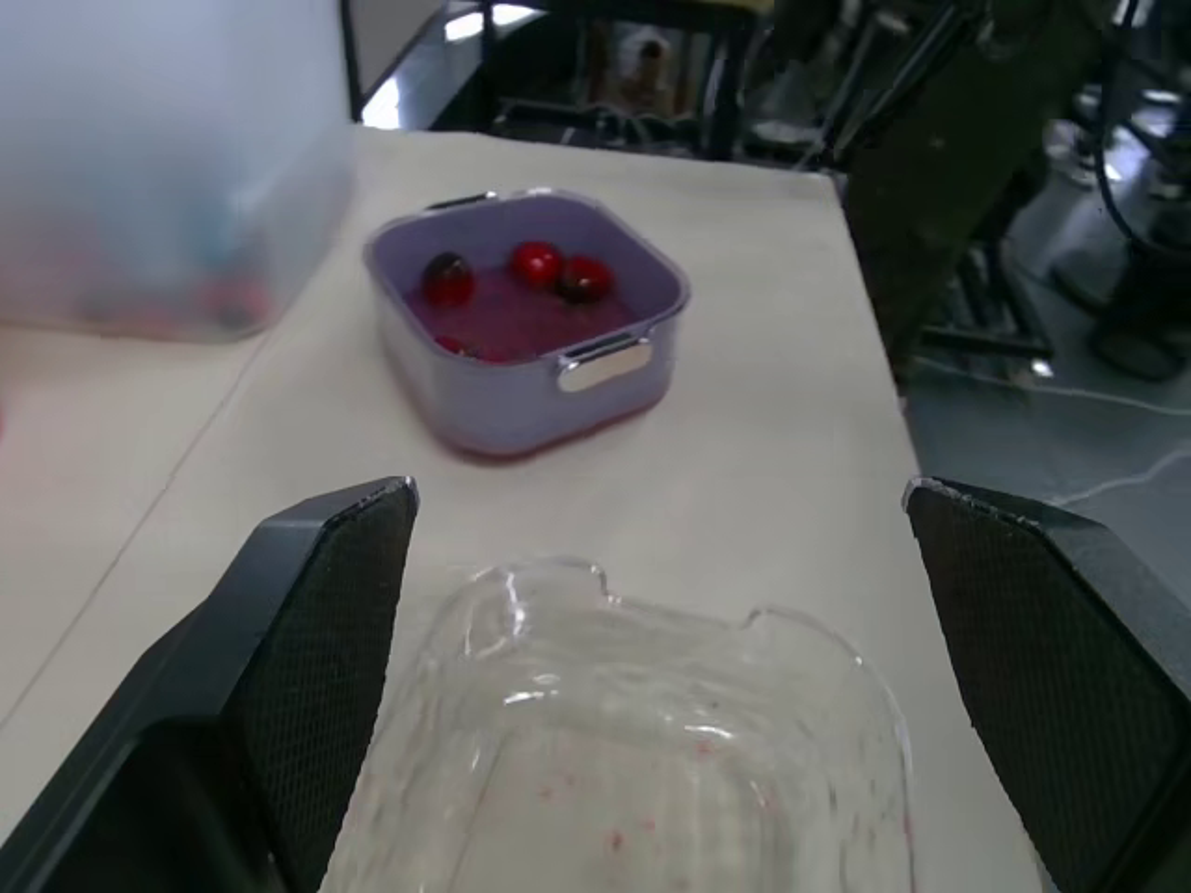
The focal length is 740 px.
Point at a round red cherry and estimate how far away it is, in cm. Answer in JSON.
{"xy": [535, 261], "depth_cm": 44.0}
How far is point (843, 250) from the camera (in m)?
0.58
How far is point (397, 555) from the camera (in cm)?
9.1
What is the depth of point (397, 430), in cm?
39.6
